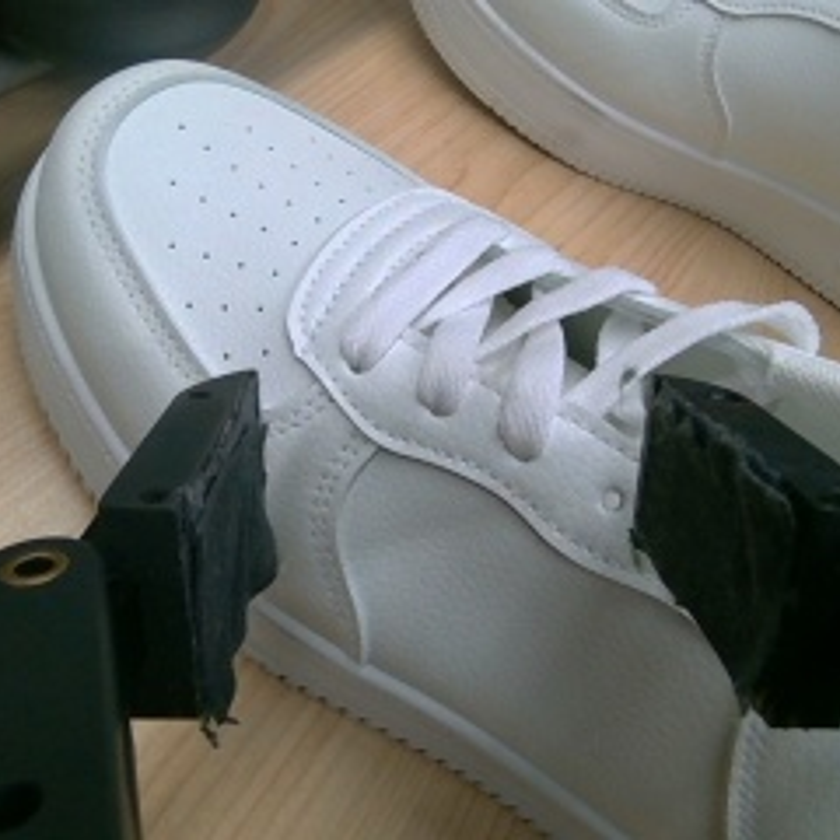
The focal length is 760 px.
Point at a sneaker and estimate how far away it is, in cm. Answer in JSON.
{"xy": [236, 246], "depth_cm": 14.9}
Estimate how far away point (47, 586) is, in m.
0.067
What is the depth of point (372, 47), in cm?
28.0
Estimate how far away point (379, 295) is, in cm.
13.8
